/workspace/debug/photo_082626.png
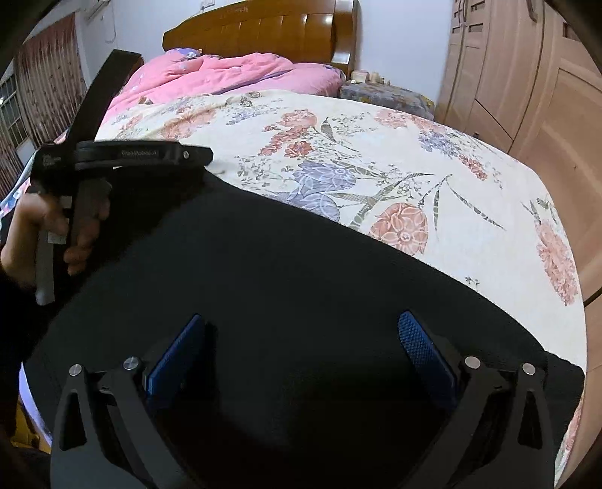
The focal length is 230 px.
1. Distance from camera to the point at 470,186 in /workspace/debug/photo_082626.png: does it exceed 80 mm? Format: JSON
{"value": true}
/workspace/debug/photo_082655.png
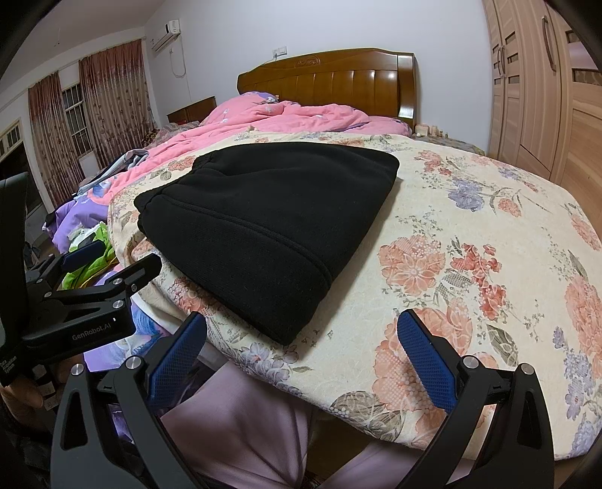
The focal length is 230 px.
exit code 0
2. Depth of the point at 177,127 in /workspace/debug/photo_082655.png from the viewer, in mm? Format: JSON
{"value_mm": 2825}
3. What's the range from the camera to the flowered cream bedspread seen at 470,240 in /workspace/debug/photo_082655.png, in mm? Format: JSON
{"value_mm": 201}
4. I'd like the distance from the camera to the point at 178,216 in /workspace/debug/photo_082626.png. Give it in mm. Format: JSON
{"value_mm": 158}
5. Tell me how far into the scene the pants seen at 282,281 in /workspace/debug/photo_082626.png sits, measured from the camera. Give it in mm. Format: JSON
{"value_mm": 122}
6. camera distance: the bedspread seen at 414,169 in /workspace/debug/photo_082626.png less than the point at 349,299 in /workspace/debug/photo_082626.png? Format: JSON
{"value": false}
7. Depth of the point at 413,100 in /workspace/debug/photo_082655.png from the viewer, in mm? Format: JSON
{"value_mm": 1288}
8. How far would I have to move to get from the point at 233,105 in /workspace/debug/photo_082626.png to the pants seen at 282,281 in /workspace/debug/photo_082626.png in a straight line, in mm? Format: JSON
{"value_mm": 346}
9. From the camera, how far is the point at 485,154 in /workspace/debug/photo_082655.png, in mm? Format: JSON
{"value_mm": 1223}
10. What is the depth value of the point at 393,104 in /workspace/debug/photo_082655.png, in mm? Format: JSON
{"value_mm": 1329}
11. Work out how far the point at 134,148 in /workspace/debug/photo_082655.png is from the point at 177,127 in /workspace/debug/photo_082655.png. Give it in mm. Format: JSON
{"value_mm": 1177}
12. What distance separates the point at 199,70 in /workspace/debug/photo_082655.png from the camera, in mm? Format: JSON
{"value_mm": 2188}
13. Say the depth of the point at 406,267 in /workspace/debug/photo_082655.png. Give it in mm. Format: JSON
{"value_mm": 192}
